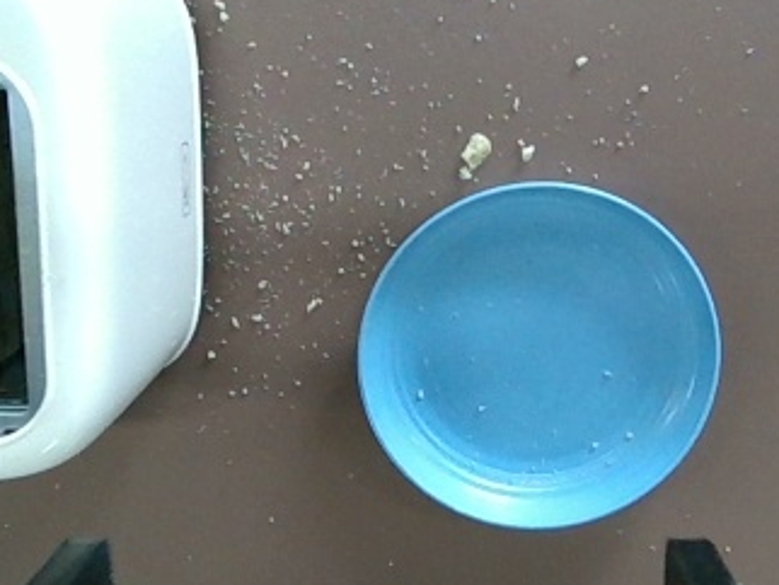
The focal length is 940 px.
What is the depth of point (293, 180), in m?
0.518
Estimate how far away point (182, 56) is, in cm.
46.9
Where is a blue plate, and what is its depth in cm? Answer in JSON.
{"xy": [543, 354], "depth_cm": 53.3}
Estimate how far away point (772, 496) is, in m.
0.555
